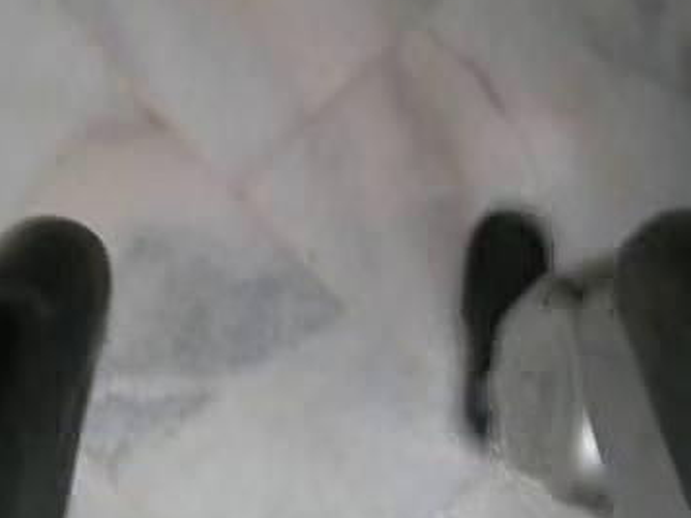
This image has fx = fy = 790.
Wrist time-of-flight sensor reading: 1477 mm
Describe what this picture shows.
A blurry view looks down at a pale, marble-like surface with grey patches and thin brownish lines, with two dark gripper fingers at the sides and a shiny, pale translucent object beside a dark rounded shape near the right one.
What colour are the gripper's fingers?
Black or very dark grey
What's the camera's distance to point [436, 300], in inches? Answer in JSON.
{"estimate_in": 24.7}
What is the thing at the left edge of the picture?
It is a dark, round-tipped finger of the gripper.
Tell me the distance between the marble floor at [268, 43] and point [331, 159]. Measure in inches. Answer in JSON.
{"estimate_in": 4.1}
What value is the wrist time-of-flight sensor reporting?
1477 mm
